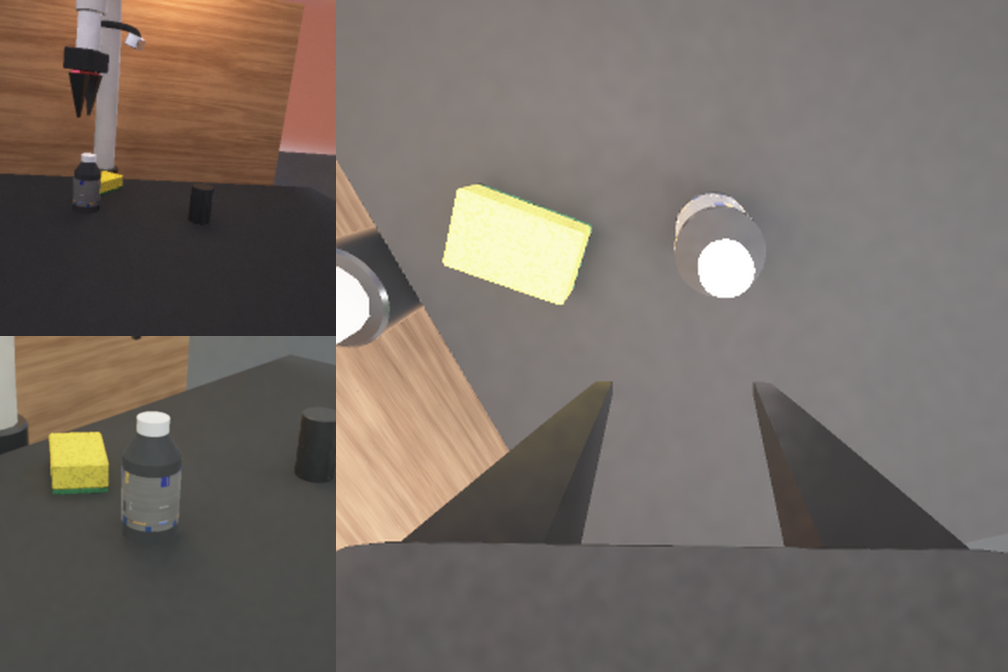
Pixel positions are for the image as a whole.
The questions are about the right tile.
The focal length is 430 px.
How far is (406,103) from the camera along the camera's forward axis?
0.30 meters

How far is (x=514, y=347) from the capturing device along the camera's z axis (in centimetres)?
38.9

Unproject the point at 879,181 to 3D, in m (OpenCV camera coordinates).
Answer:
(0.161, -0.121, 0.322)

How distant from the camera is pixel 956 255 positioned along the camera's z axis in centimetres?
34.8

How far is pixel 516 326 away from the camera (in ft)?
1.25

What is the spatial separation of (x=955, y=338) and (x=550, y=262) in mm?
352

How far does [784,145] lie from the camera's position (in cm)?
31.1

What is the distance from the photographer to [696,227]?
0.25m

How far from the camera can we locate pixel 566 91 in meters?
0.30

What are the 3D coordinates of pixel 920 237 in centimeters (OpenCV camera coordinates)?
(20.1, -8.1, 34.1)

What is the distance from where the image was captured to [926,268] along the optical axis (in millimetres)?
353

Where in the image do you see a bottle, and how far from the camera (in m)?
[723,255], 0.227 m

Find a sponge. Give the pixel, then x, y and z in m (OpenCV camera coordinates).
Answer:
(516, 243), at (-0.116, -0.069, 0.310)
